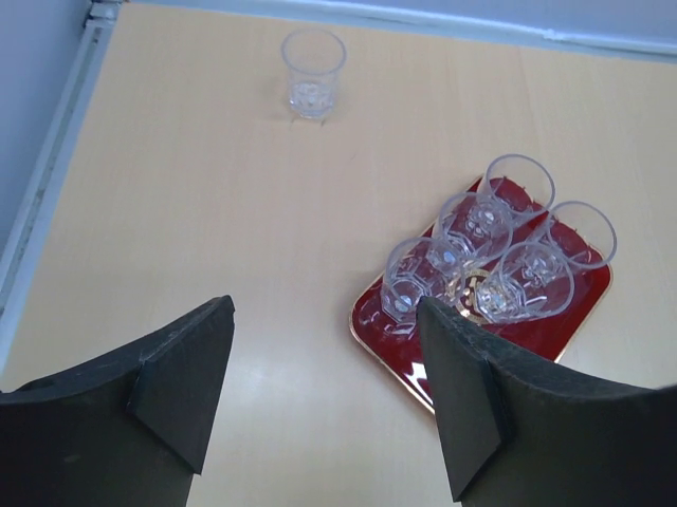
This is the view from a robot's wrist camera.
Once the photo is flipped top to bottom, which side of the frame holds the emblem at <471, 283>, right or left?
Answer: right
From the camera's perspective, should a hand pushing the emblem at <471, 283> sideways toward the gripper start on its left or right side?
Answer: right
